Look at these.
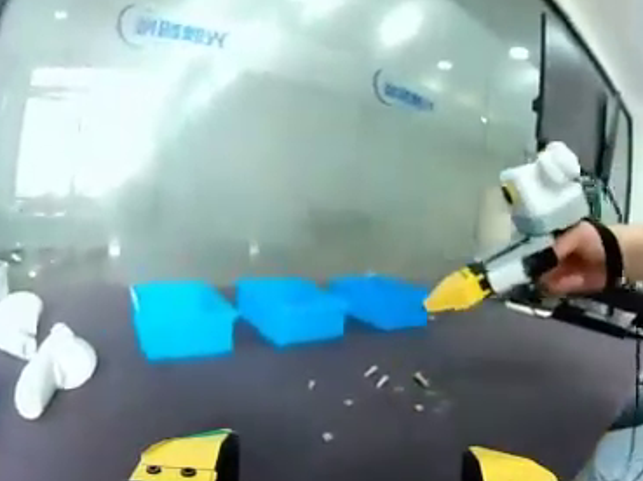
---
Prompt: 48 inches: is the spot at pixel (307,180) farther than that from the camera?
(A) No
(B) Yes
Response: A

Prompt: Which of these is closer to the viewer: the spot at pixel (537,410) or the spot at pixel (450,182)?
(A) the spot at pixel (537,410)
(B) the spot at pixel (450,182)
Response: A

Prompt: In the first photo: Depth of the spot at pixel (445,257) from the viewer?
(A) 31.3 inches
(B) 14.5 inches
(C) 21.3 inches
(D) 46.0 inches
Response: D

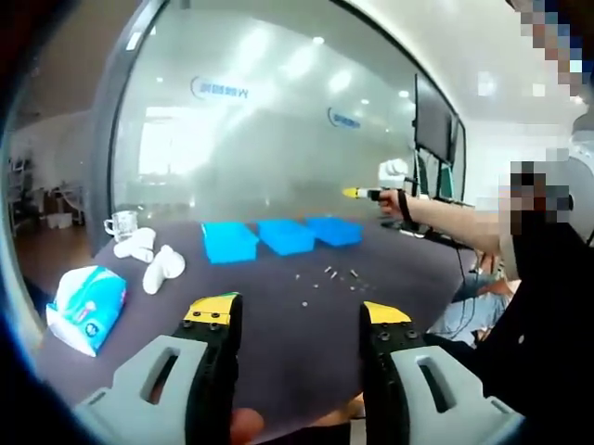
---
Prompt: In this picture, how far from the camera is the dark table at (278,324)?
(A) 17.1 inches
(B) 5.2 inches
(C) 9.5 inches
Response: C

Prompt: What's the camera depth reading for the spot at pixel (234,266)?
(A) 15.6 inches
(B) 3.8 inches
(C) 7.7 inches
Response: A

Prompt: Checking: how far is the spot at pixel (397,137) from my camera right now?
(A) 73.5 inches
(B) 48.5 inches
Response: B

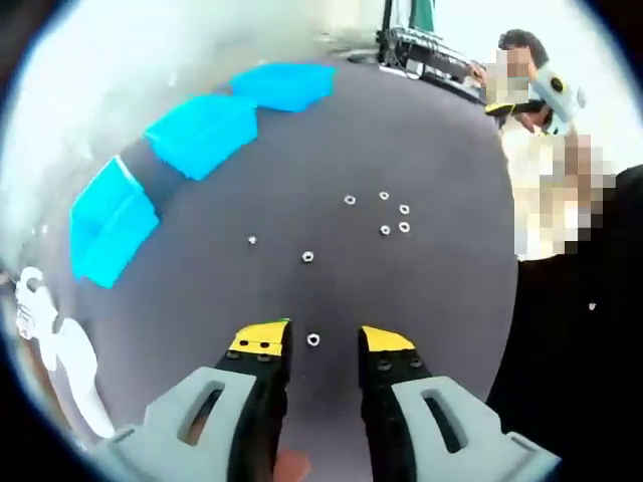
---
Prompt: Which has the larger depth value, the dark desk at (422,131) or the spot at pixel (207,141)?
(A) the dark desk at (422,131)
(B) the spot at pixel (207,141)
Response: A

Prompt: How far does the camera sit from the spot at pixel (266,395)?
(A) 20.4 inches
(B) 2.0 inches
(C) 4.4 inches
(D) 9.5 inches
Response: B

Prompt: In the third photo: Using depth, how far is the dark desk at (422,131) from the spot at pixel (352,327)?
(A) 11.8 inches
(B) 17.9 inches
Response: A

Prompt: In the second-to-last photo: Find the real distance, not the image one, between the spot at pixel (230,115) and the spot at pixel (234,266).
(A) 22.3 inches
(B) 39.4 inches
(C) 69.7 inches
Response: A

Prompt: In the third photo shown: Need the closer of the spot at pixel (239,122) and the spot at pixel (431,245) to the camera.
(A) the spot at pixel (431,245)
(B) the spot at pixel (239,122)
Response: A

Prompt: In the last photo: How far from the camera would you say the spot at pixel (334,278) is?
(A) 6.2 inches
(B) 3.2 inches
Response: A

